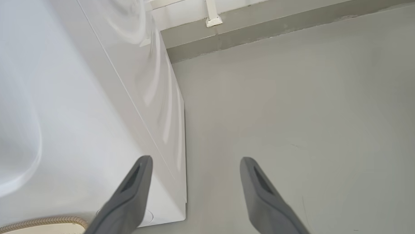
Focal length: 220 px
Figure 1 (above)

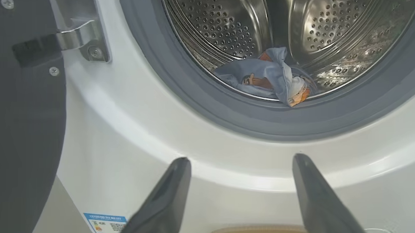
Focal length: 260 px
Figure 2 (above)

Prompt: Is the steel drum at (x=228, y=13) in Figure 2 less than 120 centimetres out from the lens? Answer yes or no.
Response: yes

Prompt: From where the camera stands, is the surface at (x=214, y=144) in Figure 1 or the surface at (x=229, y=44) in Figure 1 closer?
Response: the surface at (x=214, y=144) in Figure 1

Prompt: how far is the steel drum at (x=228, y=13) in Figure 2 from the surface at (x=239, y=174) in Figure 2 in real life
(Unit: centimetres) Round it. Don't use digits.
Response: thirty-four centimetres

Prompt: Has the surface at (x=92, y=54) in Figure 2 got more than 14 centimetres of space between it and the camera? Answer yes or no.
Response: yes

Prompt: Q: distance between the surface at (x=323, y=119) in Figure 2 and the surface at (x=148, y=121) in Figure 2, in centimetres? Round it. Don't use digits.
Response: twenty centimetres

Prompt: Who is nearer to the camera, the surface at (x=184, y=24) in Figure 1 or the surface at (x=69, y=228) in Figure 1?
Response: the surface at (x=69, y=228) in Figure 1

